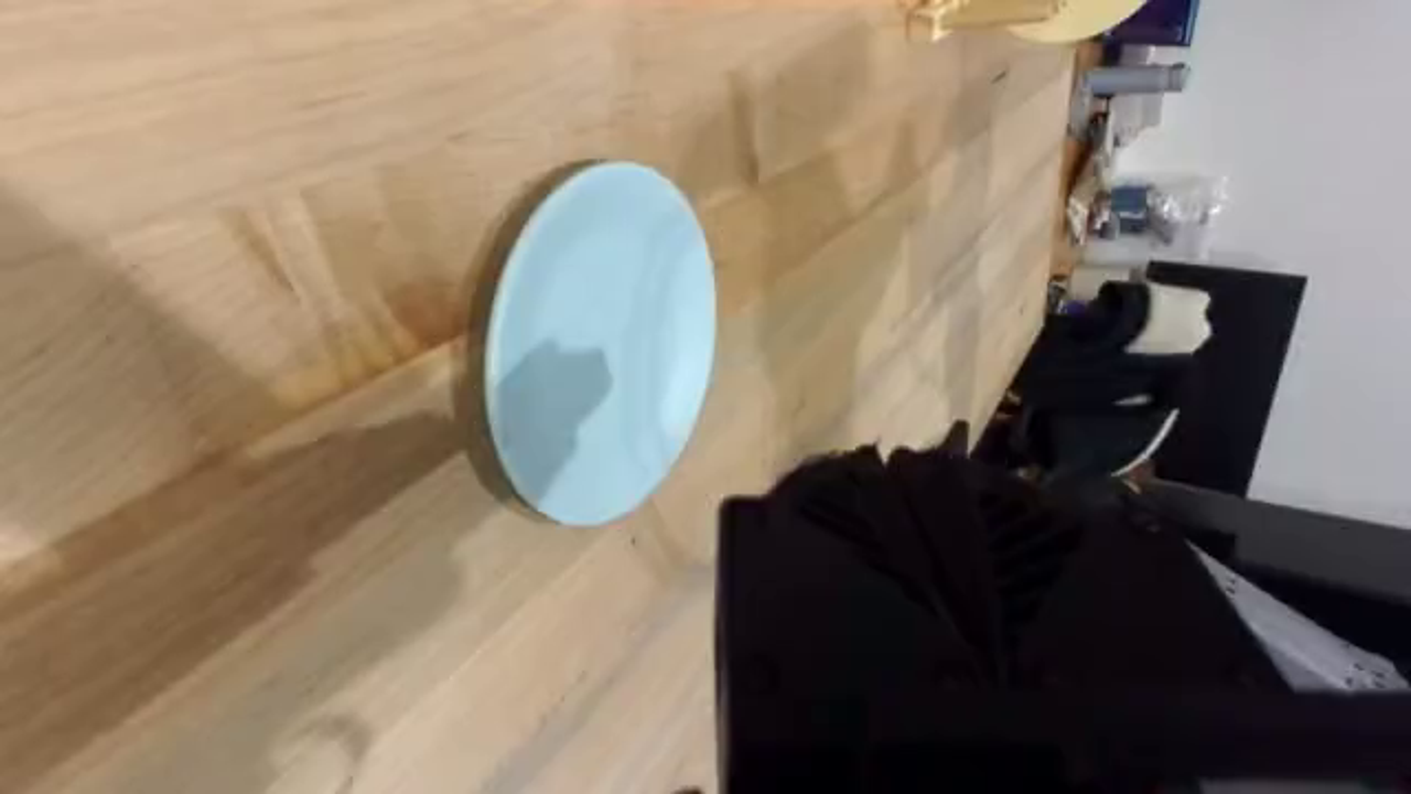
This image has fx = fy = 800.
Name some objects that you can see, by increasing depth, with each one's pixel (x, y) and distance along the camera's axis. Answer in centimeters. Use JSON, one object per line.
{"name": "light blue plate", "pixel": [600, 340], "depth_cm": 25.2}
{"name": "clear plastic bag", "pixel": [1173, 215], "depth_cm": 231.8}

